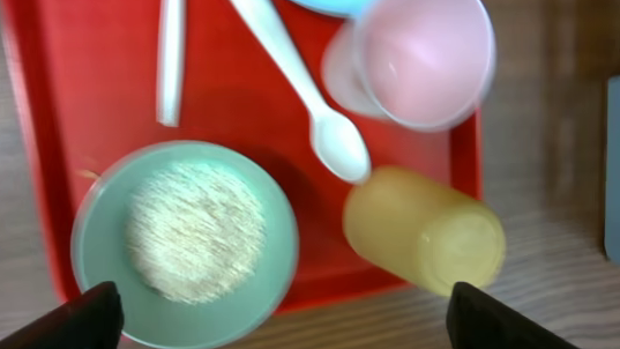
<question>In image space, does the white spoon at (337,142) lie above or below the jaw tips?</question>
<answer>The white spoon at (337,142) appears above the jaw tips in the picture.</answer>
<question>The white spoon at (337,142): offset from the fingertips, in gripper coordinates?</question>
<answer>Move the gripper 35 mm to the right, 25 mm down and 170 mm forward.</answer>
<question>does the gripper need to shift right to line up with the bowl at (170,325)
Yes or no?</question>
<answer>no</answer>
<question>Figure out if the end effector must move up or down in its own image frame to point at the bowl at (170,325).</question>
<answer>Down, in the camera frame.</answer>
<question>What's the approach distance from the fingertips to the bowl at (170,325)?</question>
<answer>About 90 mm along the axis.</answer>
